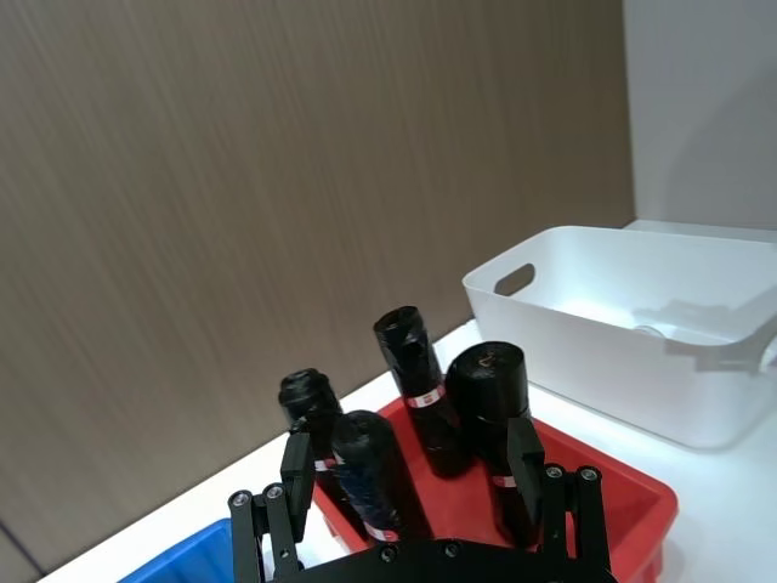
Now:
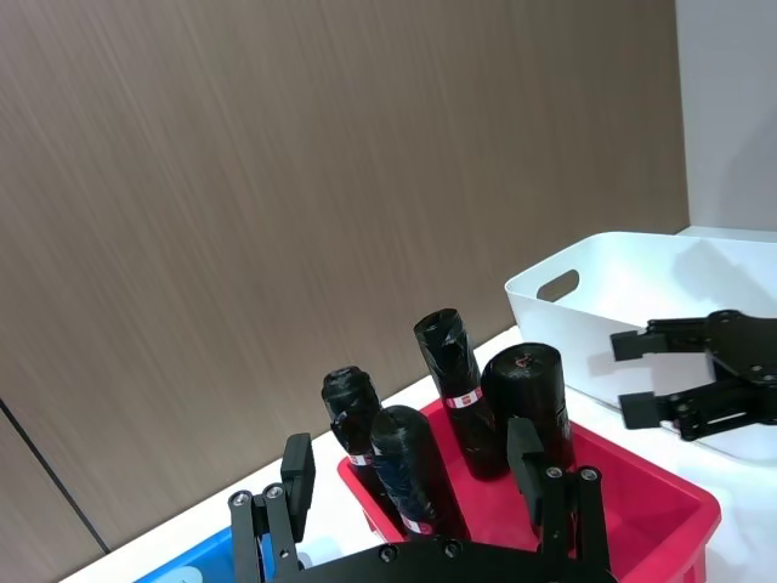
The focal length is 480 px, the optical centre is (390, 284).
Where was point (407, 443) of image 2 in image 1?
[370, 451]
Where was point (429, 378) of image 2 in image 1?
[387, 376]
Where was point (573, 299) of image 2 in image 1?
[530, 293]
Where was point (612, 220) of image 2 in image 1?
[562, 213]
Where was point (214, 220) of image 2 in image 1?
[158, 215]
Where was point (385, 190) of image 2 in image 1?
[341, 183]
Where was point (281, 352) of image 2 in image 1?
[233, 353]
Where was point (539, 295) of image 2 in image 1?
[497, 290]
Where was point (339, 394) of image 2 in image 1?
[297, 398]
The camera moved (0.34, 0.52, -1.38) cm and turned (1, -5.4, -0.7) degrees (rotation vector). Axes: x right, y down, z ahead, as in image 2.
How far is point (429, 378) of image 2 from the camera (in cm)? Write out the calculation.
Match in image 1: (387, 376)
Lens distortion: small
With the camera's turn undone = (387, 376) rotated by (-1, 5.4, 0.7) degrees = (431, 385)
Shift in y = 385 - 378 = 7 px, too small to triangulate
Estimated depth: about 65.0 cm
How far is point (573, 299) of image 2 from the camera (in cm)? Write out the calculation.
Match in image 1: (530, 293)
Lens distortion: small
With the camera's turn undone = (530, 293) rotated by (-1, 5.4, 0.7) degrees = (581, 304)
Shift in x = 581 - 573 = 8 px, too small to triangulate
Estimated depth: about 62.7 cm
